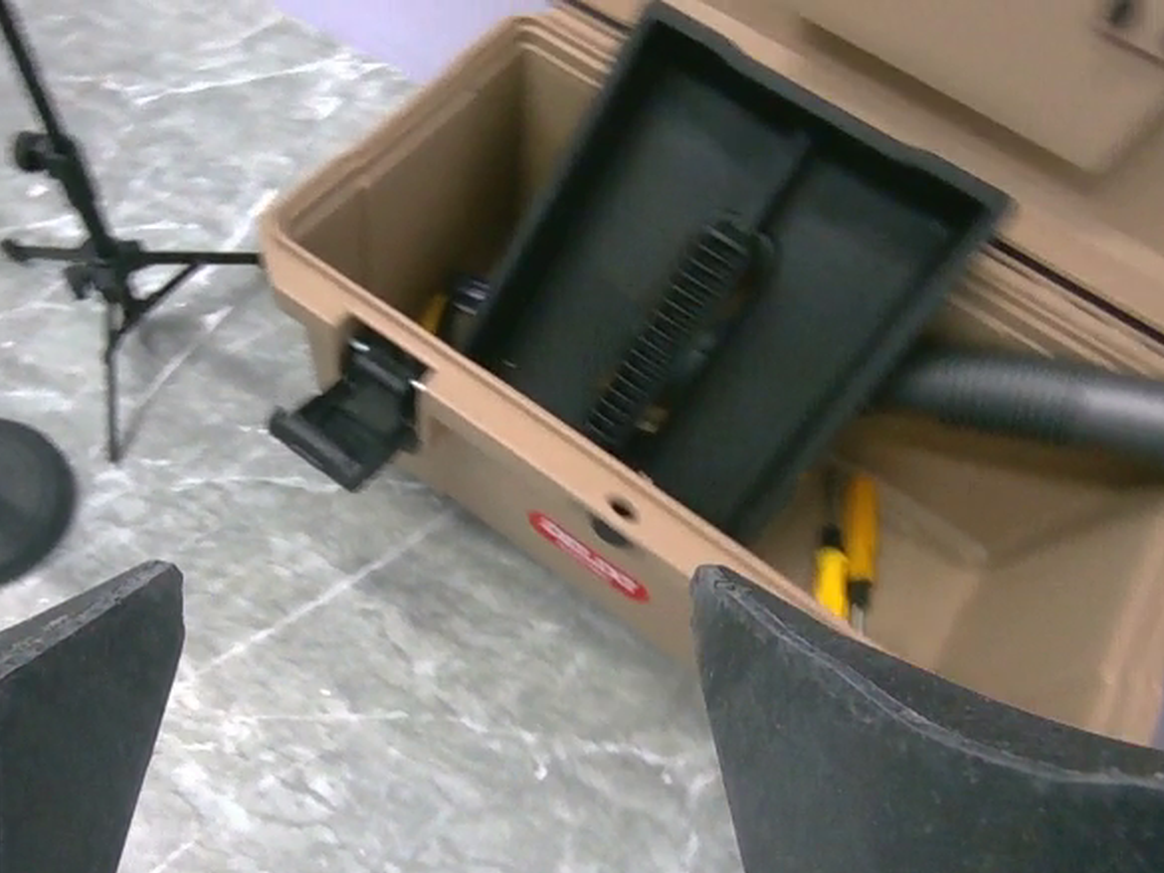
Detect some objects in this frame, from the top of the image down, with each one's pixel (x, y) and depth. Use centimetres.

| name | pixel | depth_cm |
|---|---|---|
| black plastic tray | [725, 265] | 43.8 |
| yellow screwdriver | [860, 502] | 55.0 |
| yellow screwdriver | [830, 577] | 53.0 |

